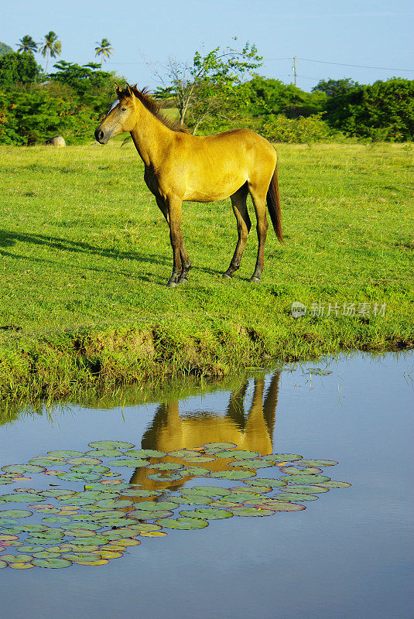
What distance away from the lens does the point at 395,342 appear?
18.1m

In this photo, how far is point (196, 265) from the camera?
899 inches

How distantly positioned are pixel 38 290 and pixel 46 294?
13.7 inches

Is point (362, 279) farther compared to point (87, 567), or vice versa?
point (362, 279)

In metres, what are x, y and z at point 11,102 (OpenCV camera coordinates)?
(-9.36, -9.94, 70.06)

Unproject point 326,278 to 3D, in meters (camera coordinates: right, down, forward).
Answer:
(1.81, -0.46, 22.20)

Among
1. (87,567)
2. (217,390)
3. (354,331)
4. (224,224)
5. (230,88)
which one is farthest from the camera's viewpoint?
(230,88)

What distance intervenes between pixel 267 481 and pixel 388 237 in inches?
758

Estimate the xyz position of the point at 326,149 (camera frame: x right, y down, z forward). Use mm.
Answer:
(4713, -6319, 57719)

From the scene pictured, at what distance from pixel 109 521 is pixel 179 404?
5.38m

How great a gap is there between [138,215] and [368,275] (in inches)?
293

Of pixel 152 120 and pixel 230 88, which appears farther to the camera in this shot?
pixel 230 88

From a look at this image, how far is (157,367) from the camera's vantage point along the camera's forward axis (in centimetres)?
1533

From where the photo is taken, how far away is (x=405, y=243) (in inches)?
1084

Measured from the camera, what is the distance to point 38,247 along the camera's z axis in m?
23.6

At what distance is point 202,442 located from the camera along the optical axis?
1139cm

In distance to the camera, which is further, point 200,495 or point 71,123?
point 71,123

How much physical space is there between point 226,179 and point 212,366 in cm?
572

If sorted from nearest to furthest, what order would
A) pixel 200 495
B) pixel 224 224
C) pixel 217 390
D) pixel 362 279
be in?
pixel 200 495 → pixel 217 390 → pixel 362 279 → pixel 224 224

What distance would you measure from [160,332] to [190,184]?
15.7 feet

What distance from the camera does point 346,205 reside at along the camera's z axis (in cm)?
3422

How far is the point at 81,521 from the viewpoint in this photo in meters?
8.30

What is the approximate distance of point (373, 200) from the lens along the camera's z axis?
36.0 m
